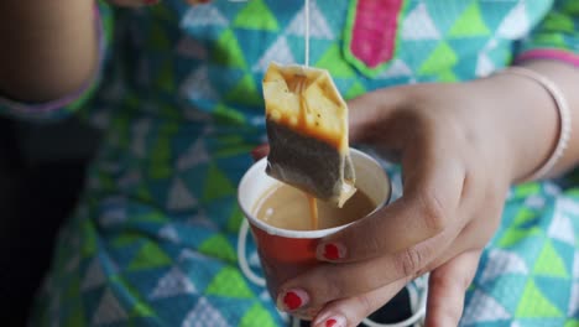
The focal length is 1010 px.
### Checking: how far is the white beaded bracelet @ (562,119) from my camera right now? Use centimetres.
approx. 54.9 cm

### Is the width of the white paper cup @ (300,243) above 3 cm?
yes

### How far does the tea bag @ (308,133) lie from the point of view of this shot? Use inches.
approx. 16.4 in

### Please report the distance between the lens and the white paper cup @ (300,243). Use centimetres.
approx. 42.8 cm

